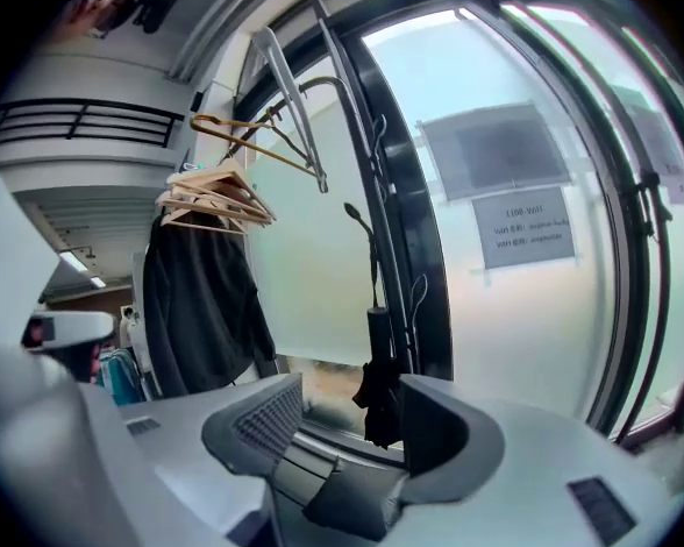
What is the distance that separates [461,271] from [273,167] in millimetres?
1002

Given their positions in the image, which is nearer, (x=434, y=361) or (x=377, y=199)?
(x=377, y=199)

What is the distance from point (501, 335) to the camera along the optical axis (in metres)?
0.379

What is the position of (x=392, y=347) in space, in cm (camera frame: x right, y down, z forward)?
(7.6, 11.2, 24.6)

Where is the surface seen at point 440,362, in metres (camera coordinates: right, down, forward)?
(0.313, 0.283, 0.474)

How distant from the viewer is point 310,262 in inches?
28.90

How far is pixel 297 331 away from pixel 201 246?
1.834 feet

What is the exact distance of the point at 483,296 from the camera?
0.408 metres

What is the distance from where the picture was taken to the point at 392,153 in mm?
477

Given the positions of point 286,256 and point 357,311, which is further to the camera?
point 286,256

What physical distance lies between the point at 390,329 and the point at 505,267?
15.95 inches

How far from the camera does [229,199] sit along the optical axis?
522mm

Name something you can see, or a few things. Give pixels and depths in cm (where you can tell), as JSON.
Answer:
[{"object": "coat stand", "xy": [373, 246], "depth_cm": 25.7}, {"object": "umbrella", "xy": [380, 385]}]

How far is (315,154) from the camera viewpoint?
1.371 ft

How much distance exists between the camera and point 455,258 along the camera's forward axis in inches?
17.60

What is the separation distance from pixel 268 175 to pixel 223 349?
35.01 inches

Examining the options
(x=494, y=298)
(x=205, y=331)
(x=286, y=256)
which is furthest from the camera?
(x=286, y=256)

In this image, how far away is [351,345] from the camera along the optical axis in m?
0.653
